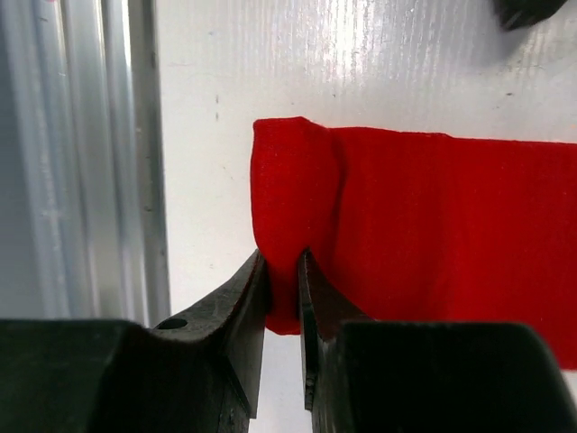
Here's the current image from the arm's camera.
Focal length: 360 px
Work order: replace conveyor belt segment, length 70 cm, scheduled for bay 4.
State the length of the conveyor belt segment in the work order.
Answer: The conveyor belt segment is 70 cm long.
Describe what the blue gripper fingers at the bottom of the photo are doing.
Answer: The gripper fingers are black, not blue, and they are pinching a piece of cloth.
Can you tell me whether the surface at (31, 250) or the surface at (168, 98) is closer to the camera?
Answer: Measured from the camera, the closer of the surface at (31, 250) and the surface at (168, 98) is the surface at (168, 98).
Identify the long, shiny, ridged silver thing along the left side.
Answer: A metal rail
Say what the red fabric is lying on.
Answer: The red fabric is lying on a flat white surface.
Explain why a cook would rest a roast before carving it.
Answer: Resting lets the juices settle back into the meat, so less runs out when it is carved.
need distance the aluminium rail at (99, 153) to the surface at (361, 188)
(in millimeters)
Answer: distance from the aluminium rail at (99, 153) to the surface at (361, 188) is roughly 150 mm
What depth does the camera see the aluminium rail at (99, 153) at? (in millimeters)
Answer: Looking through the camera, the aluminium rail at (99, 153) is about 197 mm away.
Which of these two is further from the camera: the surface at (336, 298), the surface at (494, 30)?
Answer: Given the surface at (336, 298) and the surface at (494, 30), the farther one from the lens is the surface at (494, 30).
